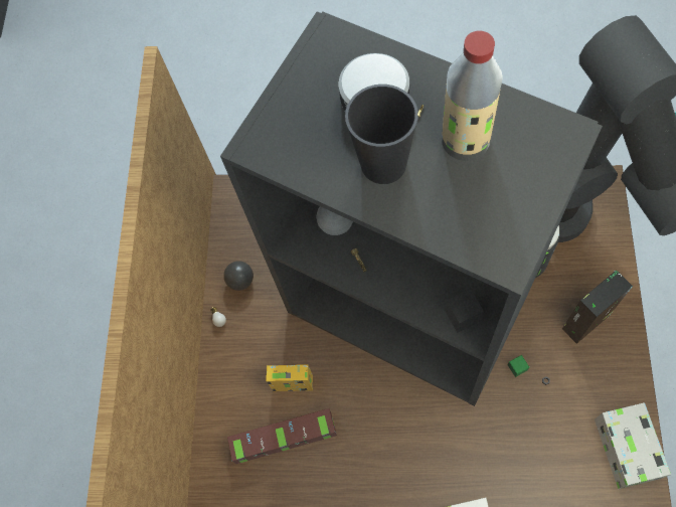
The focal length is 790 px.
<question>the camera and the cube at (x=518, y=365) more than 3 m apart?</question>
<answer>nope</answer>
<question>the camera and the bottle at (x=471, y=99) more than 0.4 m apart?</question>
<answer>yep</answer>
<question>the camera and the box at (x=597, y=306) more than 2.1 m apart?</question>
<answer>nope</answer>
<question>the camera and the spot at (x=338, y=315) more than 0.7 m apart?</question>
<answer>yep</answer>
<question>the camera and the spot at (x=608, y=137) more than 3 m apart?</question>
<answer>nope</answer>
<question>the camera and the spot at (x=237, y=298) more than 3.4 m apart?</question>
<answer>nope</answer>
<question>What's the straight distance from the bottle at (x=471, y=99) over to the spot at (x=237, y=298)?</question>
<answer>about 0.83 m</answer>
<question>The spot at (x=485, y=198) nearer to the lens than the spot at (x=350, y=331)?</question>
<answer>yep</answer>
